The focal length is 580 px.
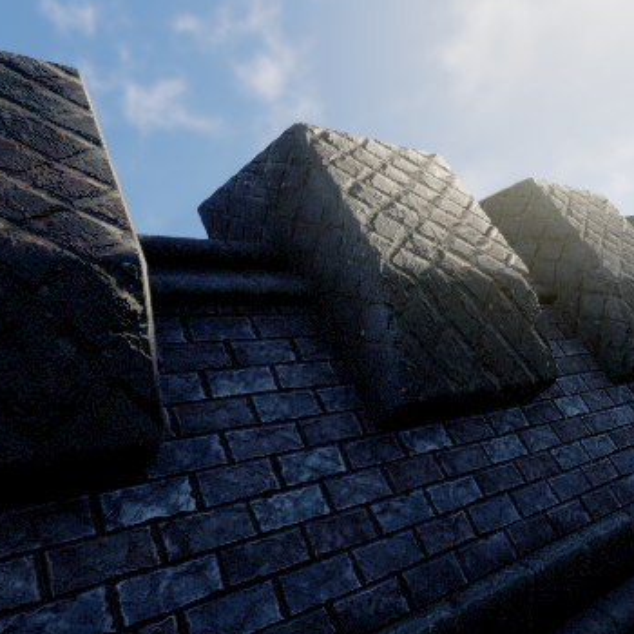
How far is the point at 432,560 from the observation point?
2566mm

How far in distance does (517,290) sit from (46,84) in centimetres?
275

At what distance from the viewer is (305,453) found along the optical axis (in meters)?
2.58

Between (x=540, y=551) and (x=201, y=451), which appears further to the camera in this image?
(x=540, y=551)

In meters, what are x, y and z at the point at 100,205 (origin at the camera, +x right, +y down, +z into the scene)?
(-0.81, -0.42, 2.15)

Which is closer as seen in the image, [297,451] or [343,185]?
[297,451]

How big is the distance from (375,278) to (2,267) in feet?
5.43

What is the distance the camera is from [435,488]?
2846 mm

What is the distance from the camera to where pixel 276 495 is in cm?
238

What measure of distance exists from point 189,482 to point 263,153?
2.20 m

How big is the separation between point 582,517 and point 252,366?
206cm

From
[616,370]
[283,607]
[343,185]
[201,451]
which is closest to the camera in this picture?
[283,607]

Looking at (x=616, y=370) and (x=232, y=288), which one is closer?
(x=232, y=288)

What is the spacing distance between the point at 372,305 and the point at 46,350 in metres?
1.56

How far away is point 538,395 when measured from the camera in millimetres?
3827

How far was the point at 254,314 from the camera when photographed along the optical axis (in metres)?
2.97

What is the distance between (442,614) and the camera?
235 centimetres

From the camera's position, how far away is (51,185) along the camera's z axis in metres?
2.09

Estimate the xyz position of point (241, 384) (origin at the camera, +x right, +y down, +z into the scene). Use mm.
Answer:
(-343, 306, 2643)

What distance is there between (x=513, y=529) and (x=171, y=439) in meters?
1.78

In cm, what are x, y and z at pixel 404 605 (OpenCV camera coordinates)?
(35, 116, 236)

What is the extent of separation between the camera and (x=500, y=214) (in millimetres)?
5169

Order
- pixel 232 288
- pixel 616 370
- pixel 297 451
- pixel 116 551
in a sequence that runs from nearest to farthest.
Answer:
pixel 116 551 < pixel 297 451 < pixel 232 288 < pixel 616 370
